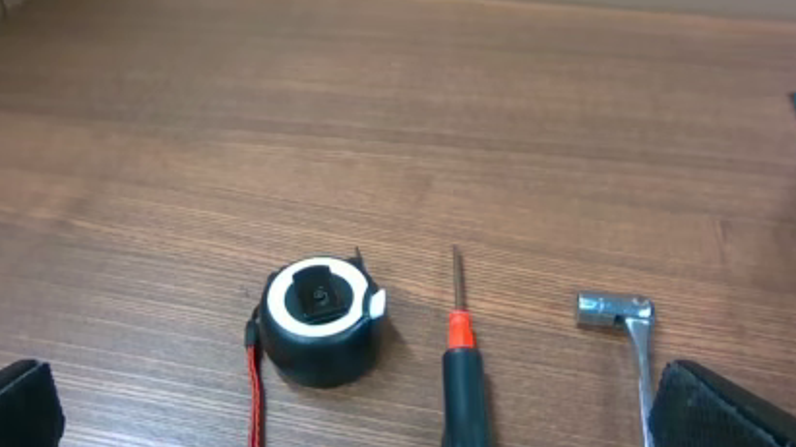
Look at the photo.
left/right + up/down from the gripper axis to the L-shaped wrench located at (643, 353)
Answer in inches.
right: 4.9; down: 4.9
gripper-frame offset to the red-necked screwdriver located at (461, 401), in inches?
right: 1.6; down: 4.7; forward: 4.4
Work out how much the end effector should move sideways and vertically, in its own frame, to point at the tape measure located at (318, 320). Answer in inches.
left: 0.7; down: 4.0
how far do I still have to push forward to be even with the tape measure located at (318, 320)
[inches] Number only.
5.5
